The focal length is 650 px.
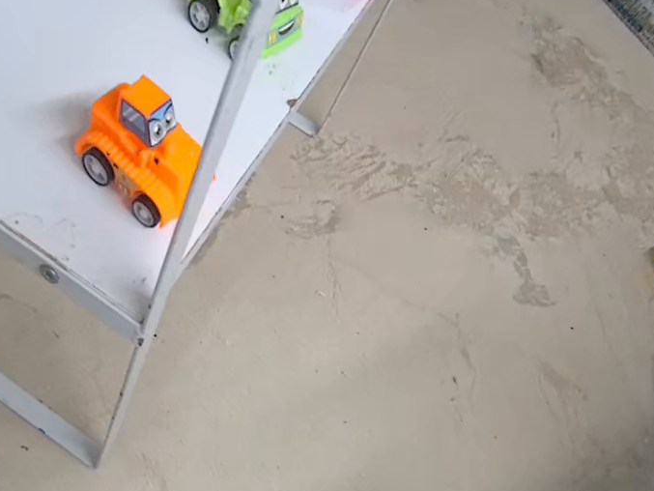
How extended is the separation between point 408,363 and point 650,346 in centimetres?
20.0

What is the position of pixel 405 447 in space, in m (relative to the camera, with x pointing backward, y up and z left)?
(-0.404, -0.116, -0.043)

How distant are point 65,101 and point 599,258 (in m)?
0.445

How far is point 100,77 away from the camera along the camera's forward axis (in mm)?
243

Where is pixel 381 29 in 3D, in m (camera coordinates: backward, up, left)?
(-0.606, 0.173, -0.039)

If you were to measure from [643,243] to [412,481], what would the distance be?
0.989 ft

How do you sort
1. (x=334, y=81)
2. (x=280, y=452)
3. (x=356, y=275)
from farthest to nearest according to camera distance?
(x=334, y=81) → (x=356, y=275) → (x=280, y=452)

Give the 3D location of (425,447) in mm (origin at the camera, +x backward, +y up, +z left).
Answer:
(-410, -116, -56)

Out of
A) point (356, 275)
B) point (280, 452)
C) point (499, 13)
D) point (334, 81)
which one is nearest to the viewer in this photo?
point (280, 452)

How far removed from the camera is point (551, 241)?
1.794 feet

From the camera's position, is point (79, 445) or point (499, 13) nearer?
point (79, 445)

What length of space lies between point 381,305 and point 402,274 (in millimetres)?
33

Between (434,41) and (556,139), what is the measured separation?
0.131m

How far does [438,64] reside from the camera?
60.9 cm

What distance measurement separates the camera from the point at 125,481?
32.5 cm

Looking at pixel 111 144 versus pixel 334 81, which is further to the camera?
pixel 334 81

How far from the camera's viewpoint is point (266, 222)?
1.474ft

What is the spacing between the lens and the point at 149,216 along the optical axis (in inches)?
8.49

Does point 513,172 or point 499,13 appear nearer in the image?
point 513,172

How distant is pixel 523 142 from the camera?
595mm

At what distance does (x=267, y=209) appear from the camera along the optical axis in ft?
1.497

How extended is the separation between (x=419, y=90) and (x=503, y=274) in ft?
0.543

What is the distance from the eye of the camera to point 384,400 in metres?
0.415
